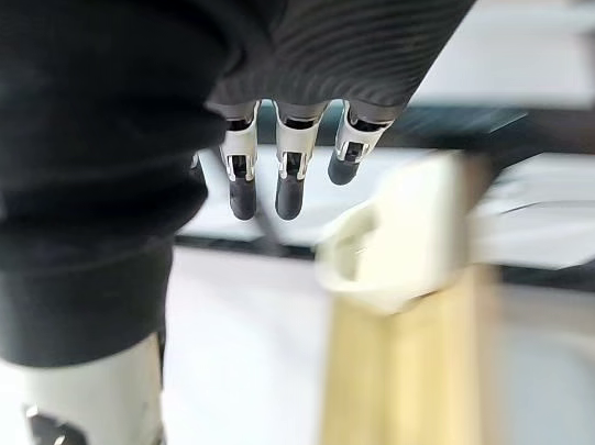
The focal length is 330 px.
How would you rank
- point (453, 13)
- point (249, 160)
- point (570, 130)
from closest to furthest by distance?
point (453, 13)
point (249, 160)
point (570, 130)

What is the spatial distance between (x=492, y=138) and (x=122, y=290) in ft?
0.764

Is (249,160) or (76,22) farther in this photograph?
(249,160)

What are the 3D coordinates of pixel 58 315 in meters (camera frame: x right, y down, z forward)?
(-0.036, 0.014, 0.047)

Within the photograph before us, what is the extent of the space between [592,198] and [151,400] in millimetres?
315

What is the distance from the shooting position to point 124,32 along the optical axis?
37mm

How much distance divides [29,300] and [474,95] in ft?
0.984

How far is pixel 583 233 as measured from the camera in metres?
0.301

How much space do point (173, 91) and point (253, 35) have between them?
0.017m

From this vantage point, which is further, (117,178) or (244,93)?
(244,93)

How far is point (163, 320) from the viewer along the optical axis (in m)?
0.065

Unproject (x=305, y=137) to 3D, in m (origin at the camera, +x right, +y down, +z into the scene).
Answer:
(0.003, -0.034, 0.134)

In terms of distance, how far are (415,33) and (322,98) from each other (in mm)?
25

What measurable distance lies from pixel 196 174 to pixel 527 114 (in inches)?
8.66

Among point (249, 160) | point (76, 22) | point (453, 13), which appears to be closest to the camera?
point (76, 22)

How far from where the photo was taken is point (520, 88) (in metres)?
0.263

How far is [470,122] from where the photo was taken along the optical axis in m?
0.217

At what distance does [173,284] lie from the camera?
528 millimetres

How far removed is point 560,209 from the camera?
27.6cm

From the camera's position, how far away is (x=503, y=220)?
298 mm

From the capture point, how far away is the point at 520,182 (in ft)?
0.801

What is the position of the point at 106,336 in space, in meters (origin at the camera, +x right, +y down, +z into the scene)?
(-0.032, 0.019, 0.052)

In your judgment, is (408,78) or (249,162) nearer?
(408,78)
